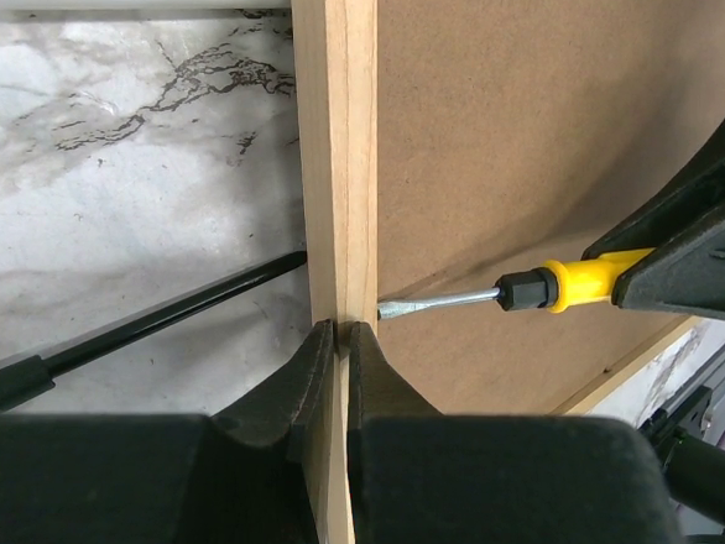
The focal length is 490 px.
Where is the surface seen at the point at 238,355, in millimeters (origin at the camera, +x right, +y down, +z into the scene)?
(-41, 27, 160)

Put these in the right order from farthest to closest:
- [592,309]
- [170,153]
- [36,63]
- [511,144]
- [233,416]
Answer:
[592,309] → [511,144] → [170,153] → [36,63] → [233,416]

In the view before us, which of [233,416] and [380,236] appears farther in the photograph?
[380,236]

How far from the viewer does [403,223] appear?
0.163m

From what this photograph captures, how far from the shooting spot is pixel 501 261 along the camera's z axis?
20.4cm

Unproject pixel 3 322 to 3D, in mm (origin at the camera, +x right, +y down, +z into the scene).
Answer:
(-88, 12, 118)

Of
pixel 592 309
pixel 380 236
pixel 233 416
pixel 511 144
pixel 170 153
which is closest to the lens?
pixel 233 416

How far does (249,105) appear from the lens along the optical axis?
0.467 ft

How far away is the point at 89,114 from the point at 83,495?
11.4 centimetres

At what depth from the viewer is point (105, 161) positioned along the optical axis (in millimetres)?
123

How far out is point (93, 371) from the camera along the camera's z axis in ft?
0.438

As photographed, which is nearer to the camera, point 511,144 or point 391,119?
point 391,119

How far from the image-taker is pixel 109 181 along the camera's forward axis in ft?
0.409

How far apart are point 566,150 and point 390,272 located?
102 millimetres

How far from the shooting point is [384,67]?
0.140 m

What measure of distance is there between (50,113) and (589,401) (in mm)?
309

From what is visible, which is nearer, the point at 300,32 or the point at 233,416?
the point at 233,416

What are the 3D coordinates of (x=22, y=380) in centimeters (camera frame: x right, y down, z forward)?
(-8.1, 2.6, 11.5)

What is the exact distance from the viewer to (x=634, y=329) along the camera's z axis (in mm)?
321

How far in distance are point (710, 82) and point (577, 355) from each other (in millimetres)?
176

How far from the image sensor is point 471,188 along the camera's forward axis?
0.585 feet

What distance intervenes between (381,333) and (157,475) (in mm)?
145

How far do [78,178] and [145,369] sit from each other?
0.057 meters
